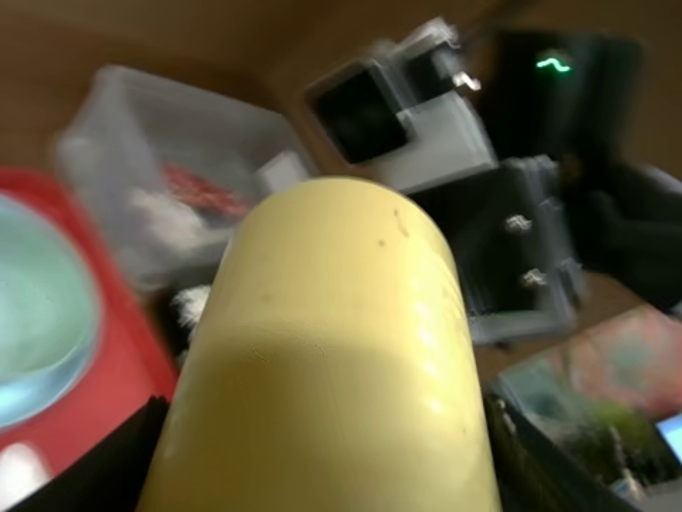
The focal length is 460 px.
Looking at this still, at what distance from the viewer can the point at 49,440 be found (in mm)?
307

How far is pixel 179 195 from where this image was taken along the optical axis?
1.742 feet

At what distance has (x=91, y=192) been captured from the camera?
17.53 inches

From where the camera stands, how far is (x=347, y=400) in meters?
0.072

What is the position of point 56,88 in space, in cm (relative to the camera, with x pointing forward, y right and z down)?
(49.2, -31.2, -18.3)

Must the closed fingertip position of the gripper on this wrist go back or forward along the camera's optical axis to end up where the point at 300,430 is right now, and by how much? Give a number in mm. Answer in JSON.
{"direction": "back", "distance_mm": 26}

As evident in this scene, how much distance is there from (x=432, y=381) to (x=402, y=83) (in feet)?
0.480

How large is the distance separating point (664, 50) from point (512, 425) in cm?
86.4

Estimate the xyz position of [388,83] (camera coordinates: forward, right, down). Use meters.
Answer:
(0.188, 0.019, -0.070)

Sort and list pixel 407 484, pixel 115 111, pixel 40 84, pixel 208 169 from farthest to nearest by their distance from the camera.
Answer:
pixel 208 169
pixel 40 84
pixel 115 111
pixel 407 484

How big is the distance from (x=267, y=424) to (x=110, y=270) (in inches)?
15.27

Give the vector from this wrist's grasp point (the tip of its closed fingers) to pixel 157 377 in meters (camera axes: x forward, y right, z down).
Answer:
(0.300, -0.156, 0.072)

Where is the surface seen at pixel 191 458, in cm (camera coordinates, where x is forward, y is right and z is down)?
(6.8, -2.3, 3.0)

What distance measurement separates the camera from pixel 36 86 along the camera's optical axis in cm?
47.2

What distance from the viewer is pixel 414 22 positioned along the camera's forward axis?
2.706 ft

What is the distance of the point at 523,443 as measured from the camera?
0.071m

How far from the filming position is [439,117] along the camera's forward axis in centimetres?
19.2

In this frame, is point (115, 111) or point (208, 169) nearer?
point (115, 111)

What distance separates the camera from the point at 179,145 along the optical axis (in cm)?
58.7

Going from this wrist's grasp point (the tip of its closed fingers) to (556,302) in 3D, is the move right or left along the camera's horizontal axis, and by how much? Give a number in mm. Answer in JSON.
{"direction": "right", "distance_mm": 83}

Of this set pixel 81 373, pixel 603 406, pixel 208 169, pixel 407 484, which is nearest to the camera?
pixel 407 484

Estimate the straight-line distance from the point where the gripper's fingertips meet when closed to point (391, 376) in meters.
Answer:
0.028

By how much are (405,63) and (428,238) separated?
0.363 feet

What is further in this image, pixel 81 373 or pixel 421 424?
pixel 81 373

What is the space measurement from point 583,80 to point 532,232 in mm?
114

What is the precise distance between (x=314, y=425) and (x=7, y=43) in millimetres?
585
